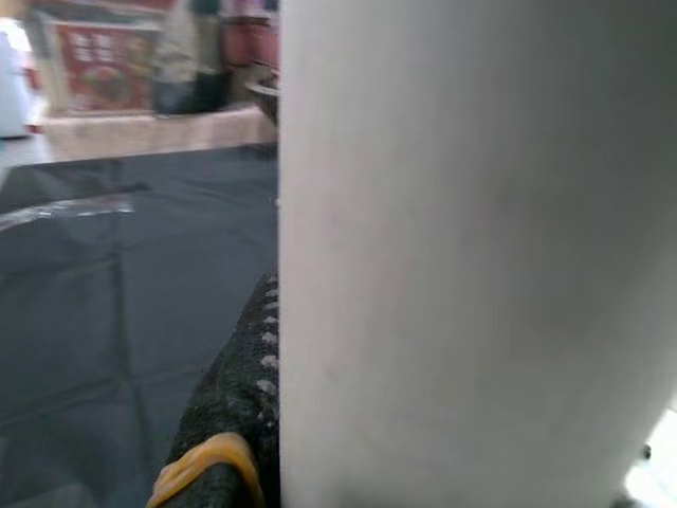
Distance from the spot at pixel (362,378) to the leg at (475,254) in centimetres?

approx. 2.3 centimetres

Estimate the real-world distance between the spot at pixel (183,228) and the spot at pixel (473,61). I need it in centimetres.

approx. 46.4 centimetres

How far does the camera sit from the leg at (475,254) in centimetres?

approx. 4.8 centimetres

If you measured from the camera, would the spot at pixel (183,228) or the spot at pixel (362,378) be closer?

the spot at pixel (362,378)

Give the depth of the spot at pixel (77,255) relative to the camera. I need it in centimetres.

approx. 41.1 centimetres

I need to know: is the spot at pixel (299,325) nearer the camera than the spot at pixel (154,451) is?

yes

Tell me the distance from the camera to the spot at pixel (224,436). I need it in centimetres.

approx. 6.3 centimetres

Tell me the distance from the viewpoint to the spot at pixel (473,61). I need it in centimetres.

approx. 4.2 centimetres

